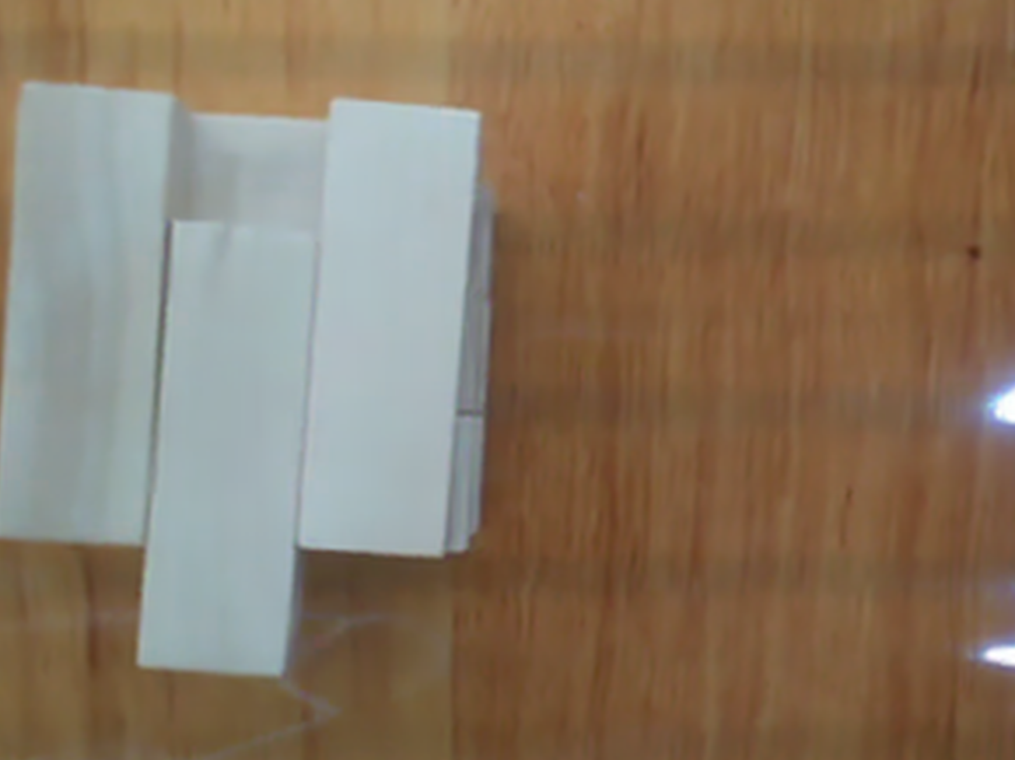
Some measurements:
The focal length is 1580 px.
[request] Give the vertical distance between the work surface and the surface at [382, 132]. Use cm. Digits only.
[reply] 10
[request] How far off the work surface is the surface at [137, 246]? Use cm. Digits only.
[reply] 10
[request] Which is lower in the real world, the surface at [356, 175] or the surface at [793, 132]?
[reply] surface at [793, 132]
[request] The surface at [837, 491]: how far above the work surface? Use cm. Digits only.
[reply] 0
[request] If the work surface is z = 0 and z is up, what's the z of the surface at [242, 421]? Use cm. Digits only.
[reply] 10
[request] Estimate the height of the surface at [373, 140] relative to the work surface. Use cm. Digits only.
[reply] 10
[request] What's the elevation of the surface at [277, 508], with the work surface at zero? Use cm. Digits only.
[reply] 10
